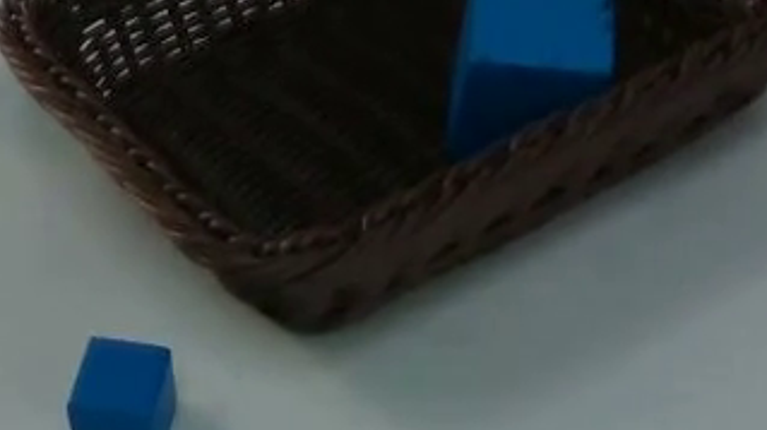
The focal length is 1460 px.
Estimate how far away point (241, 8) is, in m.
0.596
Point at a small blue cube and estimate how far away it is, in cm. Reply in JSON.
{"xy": [539, 30], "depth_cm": 51.4}
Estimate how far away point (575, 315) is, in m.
0.516
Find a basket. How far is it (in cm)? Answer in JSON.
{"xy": [246, 51], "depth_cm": 59.8}
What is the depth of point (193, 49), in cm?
59.1
